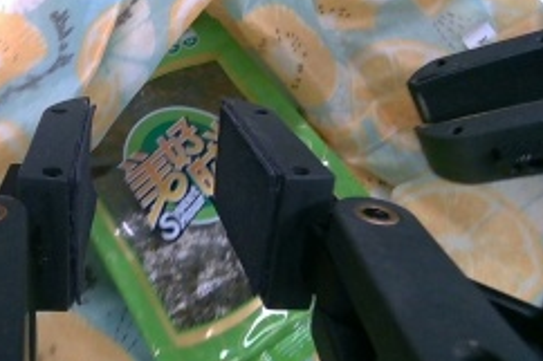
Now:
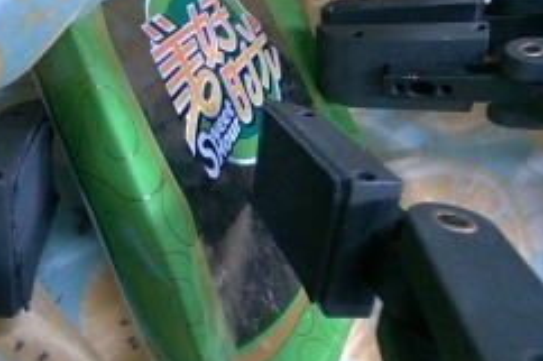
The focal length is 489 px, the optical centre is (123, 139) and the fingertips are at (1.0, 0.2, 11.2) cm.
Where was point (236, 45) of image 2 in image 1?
[203, 147]
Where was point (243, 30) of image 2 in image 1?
[211, 134]
